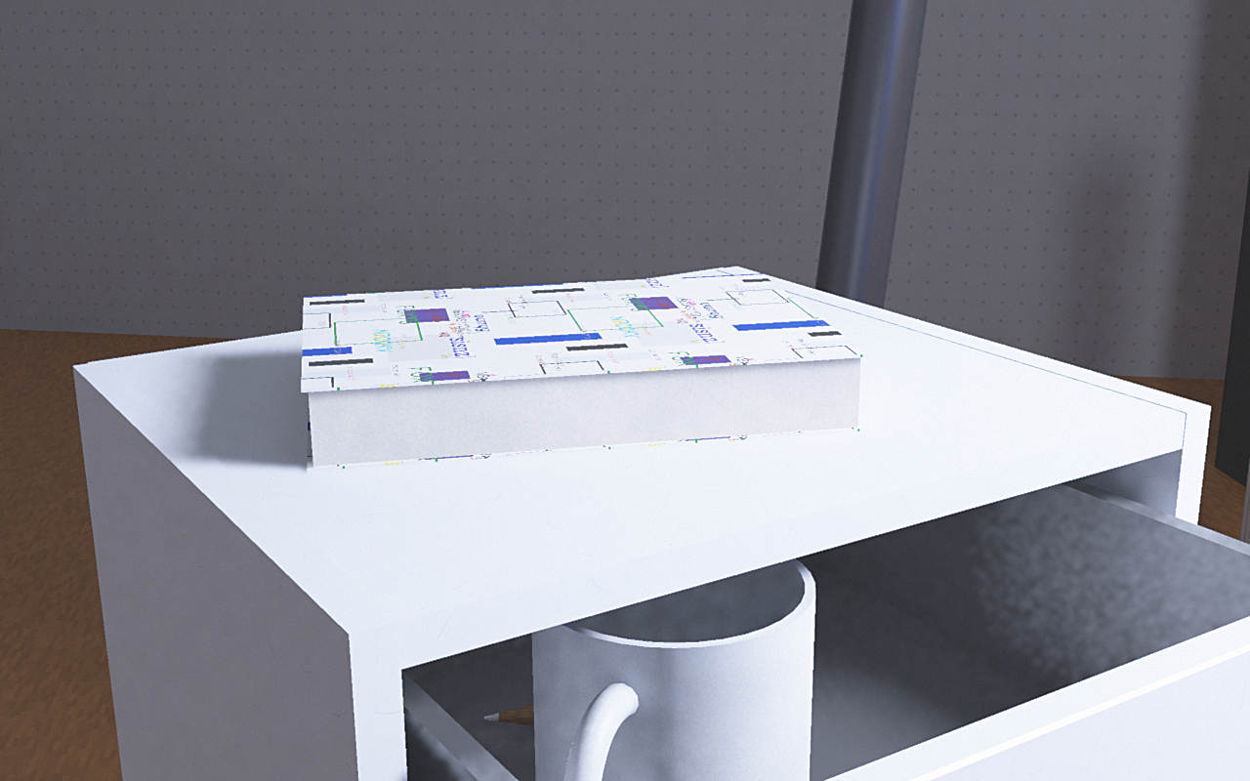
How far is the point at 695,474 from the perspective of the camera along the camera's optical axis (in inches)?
18.00

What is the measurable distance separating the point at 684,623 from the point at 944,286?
13.012 ft

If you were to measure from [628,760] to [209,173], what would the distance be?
14.682 feet

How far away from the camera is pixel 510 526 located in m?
0.418

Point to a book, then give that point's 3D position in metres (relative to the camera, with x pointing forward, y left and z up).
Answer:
[568, 370], at (0.472, 0.018, 0.006)

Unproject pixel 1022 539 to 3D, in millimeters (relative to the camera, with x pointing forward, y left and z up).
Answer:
(565, -152, -57)

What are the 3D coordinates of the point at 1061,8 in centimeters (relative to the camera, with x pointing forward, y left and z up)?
(405.6, -119.4, 104.7)

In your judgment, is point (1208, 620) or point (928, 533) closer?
point (1208, 620)

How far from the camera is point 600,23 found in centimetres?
428.5

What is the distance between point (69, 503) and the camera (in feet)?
11.140

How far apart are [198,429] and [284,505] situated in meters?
0.084

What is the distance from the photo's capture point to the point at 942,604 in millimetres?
609

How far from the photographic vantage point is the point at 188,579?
1.561 ft

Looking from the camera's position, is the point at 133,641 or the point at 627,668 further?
the point at 133,641

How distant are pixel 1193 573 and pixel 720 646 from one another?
7.50 inches

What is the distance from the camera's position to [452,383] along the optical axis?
46.5 centimetres

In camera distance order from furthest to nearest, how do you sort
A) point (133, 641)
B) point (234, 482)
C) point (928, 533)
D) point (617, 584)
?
point (928, 533) → point (133, 641) → point (234, 482) → point (617, 584)

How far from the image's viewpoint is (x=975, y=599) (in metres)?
0.593
